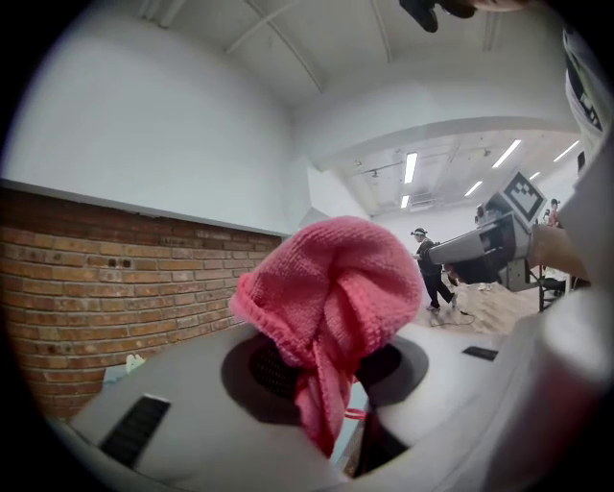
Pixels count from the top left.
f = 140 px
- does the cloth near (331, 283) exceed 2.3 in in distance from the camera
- yes
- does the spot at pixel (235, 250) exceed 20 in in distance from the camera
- yes
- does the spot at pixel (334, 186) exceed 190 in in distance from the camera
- no
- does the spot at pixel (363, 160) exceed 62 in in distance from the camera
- yes
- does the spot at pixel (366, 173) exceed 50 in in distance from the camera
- yes
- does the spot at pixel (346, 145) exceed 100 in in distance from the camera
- no
